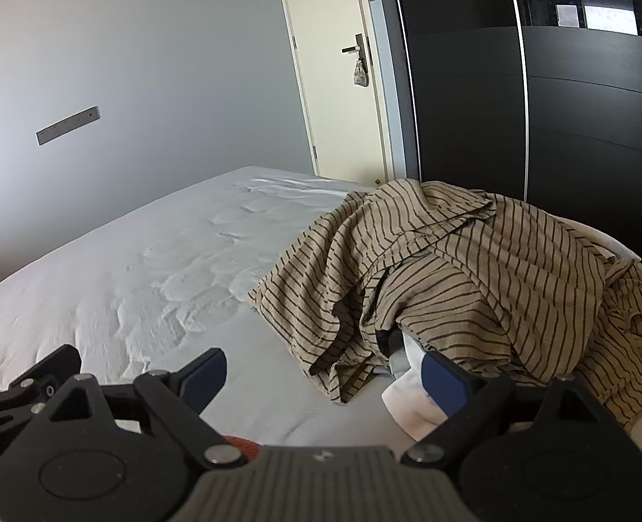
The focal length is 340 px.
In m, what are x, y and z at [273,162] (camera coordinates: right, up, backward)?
(-0.360, 0.738, -2.484)

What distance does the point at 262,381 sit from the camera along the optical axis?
1.404 ft

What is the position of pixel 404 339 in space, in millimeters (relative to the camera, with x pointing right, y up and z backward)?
(88, -83, -351)

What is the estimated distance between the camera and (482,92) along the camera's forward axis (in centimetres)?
143.0

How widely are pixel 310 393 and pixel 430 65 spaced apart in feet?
5.93

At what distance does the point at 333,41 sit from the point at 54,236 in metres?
2.14

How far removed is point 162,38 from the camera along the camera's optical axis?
5.614 feet

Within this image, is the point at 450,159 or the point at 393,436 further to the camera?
the point at 450,159

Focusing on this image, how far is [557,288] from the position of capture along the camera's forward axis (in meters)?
0.30

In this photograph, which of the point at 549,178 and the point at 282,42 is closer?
the point at 549,178

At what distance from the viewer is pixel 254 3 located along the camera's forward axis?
1.97m

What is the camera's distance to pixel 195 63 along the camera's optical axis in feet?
6.25

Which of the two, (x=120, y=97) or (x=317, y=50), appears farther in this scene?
(x=317, y=50)

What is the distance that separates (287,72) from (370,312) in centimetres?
246.5

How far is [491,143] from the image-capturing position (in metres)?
1.53

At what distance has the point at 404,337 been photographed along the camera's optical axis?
0.35 meters

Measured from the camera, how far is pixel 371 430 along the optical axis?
0.33 m

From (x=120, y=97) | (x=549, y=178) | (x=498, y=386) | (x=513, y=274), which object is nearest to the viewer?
(x=498, y=386)

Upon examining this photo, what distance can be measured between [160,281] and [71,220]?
1547mm

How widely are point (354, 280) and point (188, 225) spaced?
0.75 meters

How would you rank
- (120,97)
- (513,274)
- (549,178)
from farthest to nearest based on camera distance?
(120,97), (549,178), (513,274)

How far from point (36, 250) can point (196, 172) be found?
119.1cm

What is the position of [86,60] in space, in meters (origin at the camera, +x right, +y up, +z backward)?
(-1.435, 1.235, -1.466)
